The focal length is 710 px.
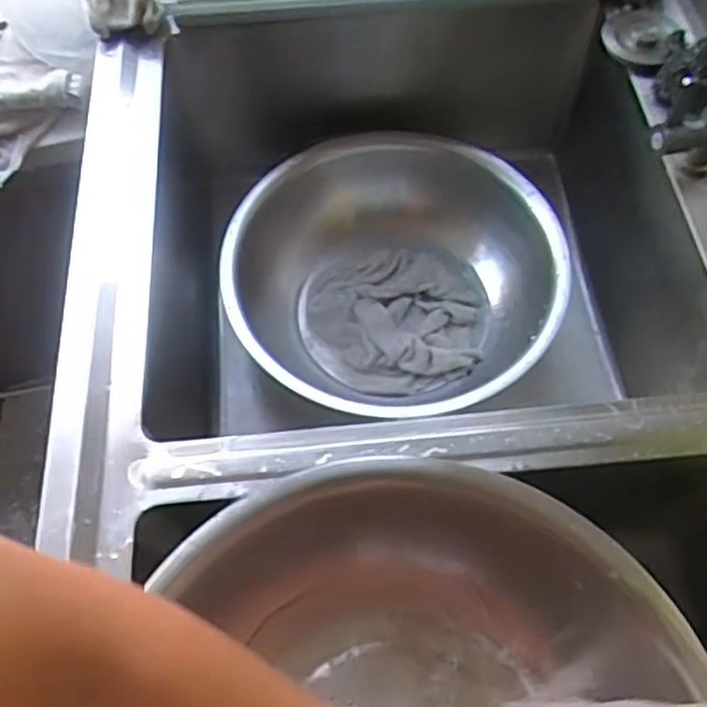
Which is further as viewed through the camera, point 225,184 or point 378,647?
point 225,184

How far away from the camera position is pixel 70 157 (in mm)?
1018

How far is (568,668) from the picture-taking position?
1.761 ft

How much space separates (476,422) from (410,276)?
0.385 meters

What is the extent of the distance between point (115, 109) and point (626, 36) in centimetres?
59.0

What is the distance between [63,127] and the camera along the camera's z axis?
3.296 feet

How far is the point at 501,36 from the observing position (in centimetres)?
84.9

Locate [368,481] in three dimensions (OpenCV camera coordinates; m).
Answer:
(0.011, 0.092, 0.514)

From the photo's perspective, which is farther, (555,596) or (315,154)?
(315,154)

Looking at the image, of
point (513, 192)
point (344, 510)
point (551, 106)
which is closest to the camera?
point (344, 510)

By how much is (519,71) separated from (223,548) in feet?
2.297

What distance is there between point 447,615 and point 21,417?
1309 mm

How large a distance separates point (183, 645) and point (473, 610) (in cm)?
31.0

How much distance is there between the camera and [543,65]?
888 mm

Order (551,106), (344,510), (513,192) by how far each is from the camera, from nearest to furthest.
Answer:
(344,510) → (513,192) → (551,106)

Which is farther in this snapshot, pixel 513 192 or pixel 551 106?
pixel 551 106

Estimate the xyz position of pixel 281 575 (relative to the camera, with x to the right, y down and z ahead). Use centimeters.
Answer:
(-5.3, 16.5, 52.9)

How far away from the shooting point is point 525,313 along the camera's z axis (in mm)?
845

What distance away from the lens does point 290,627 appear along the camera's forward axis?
0.551m

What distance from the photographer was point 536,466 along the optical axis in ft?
1.829

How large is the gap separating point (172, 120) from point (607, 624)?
75.0cm

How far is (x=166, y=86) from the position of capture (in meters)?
0.871

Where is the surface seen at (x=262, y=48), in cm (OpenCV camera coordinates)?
(-10.7, -35.9, 83.9)
